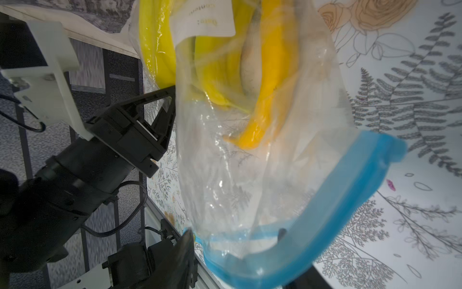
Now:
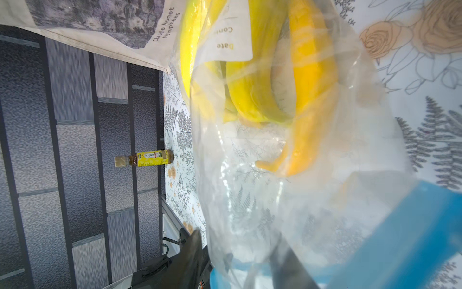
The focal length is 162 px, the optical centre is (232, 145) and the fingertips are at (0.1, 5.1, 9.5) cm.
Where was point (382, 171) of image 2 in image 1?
[336, 129]
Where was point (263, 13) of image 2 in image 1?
out of view
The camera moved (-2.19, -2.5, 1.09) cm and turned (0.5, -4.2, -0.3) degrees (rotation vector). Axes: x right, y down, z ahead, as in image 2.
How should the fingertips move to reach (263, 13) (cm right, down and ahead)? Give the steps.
Same point in image 1: out of view, so can't triangulate
Depth by eye ≈ 14.6 cm
Right of the camera ≈ 2.7 cm
Down from the camera ≈ -11.1 cm
Offset = (right, down, depth) - fingertips = (2.7, -11.1, 14.6) - (0.1, 5.1, 9.5) = (2.6, -16.2, 5.1) cm
Between the fingers? no
